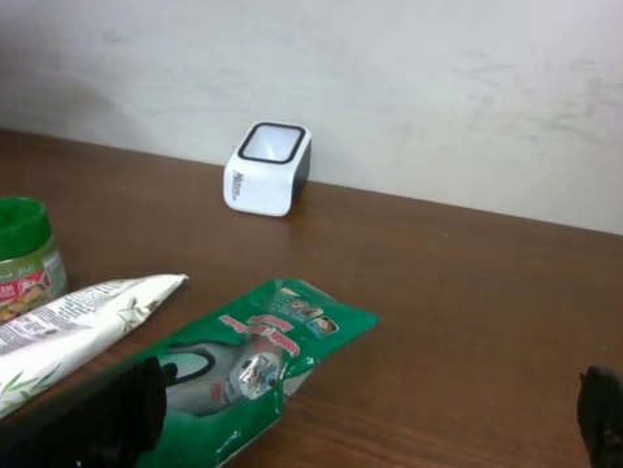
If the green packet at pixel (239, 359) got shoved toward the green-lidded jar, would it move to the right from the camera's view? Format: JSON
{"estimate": "no"}
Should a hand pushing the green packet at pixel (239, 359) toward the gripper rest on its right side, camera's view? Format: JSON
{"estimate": "no"}
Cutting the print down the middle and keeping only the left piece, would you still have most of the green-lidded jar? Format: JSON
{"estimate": "yes"}
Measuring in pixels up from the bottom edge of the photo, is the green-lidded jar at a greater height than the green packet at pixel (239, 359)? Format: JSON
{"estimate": "yes"}
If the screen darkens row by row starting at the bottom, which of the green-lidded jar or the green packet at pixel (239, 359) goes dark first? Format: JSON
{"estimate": "the green packet"}
